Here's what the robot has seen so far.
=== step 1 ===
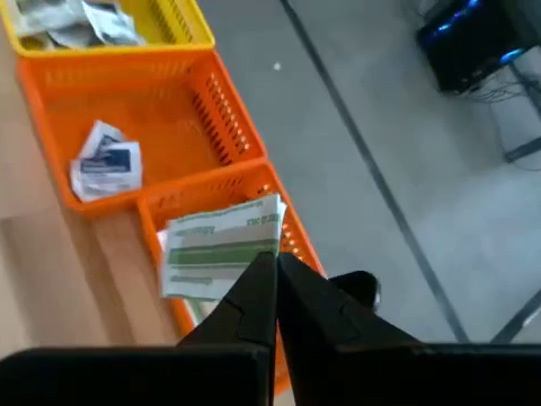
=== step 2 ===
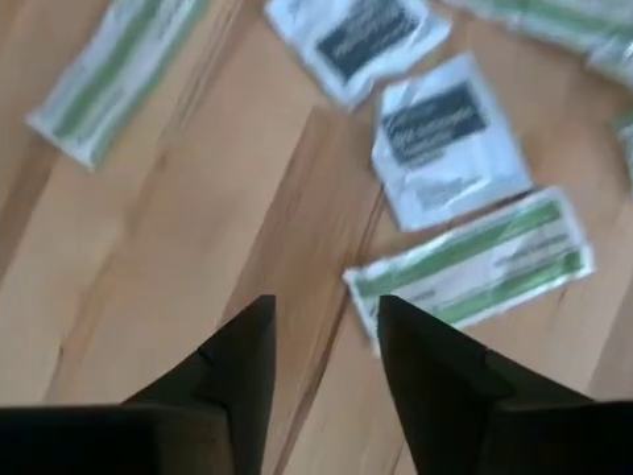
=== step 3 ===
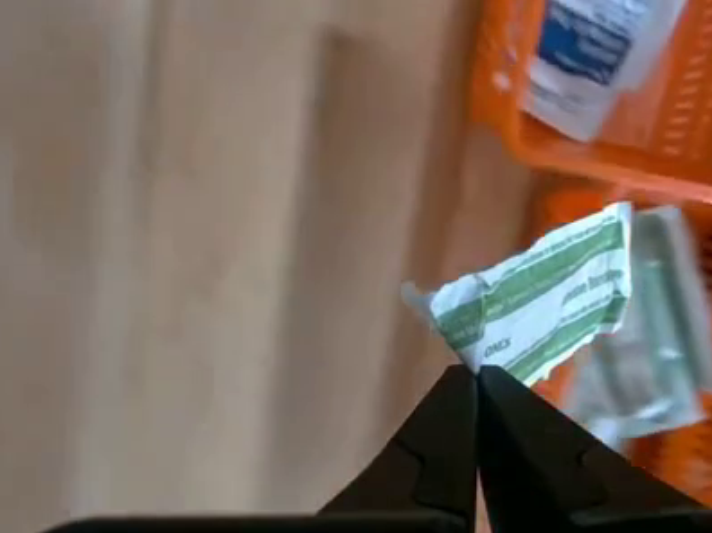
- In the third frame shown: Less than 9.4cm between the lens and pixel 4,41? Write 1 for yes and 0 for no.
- 0
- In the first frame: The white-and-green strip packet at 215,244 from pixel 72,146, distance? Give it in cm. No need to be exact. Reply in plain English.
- A straight line from the white-and-green strip packet at 215,244 to pixel 72,146 would be 20cm long.
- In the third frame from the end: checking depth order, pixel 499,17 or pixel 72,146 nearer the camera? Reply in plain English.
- Between pixel 499,17 and pixel 72,146, the one that comes first in depth is pixel 72,146.
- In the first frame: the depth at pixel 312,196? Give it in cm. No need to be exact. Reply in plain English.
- From where the picture was taken, pixel 312,196 is about 154cm away.
